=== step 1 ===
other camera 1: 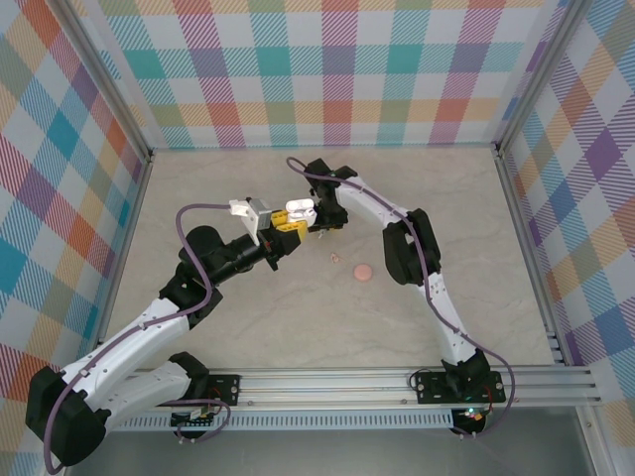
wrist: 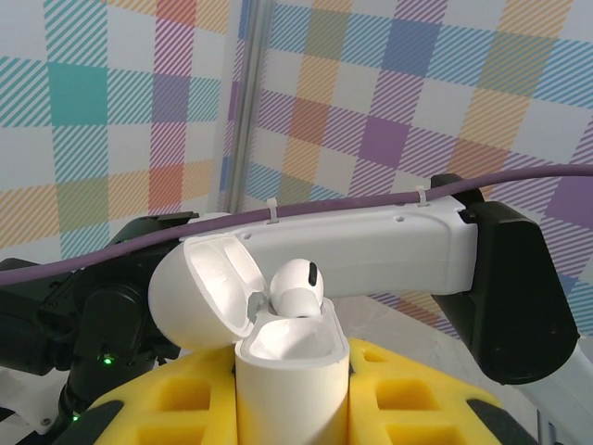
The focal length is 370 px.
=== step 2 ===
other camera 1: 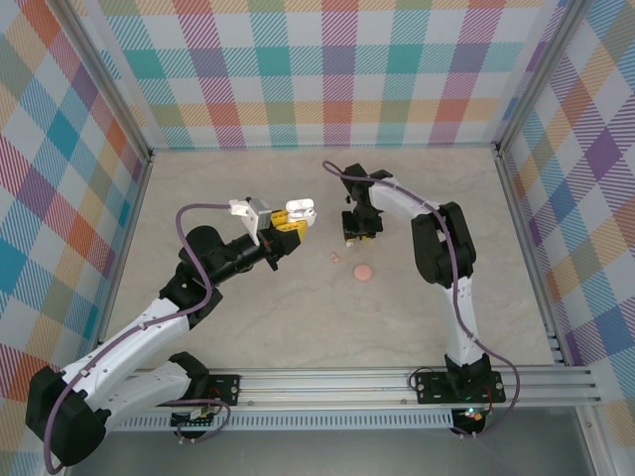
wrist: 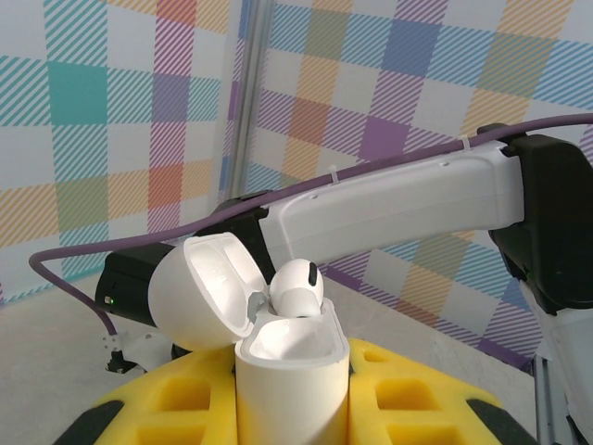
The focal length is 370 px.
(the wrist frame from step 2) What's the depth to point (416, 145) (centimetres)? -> 69.9 centimeters
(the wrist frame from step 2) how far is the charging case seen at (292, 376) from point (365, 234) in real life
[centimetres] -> 20.9 centimeters
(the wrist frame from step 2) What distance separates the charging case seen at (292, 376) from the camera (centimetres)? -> 6.2 centimeters
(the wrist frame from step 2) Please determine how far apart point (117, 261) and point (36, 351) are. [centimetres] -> 28.6 centimeters
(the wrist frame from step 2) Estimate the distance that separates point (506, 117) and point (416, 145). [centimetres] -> 15.4 centimeters
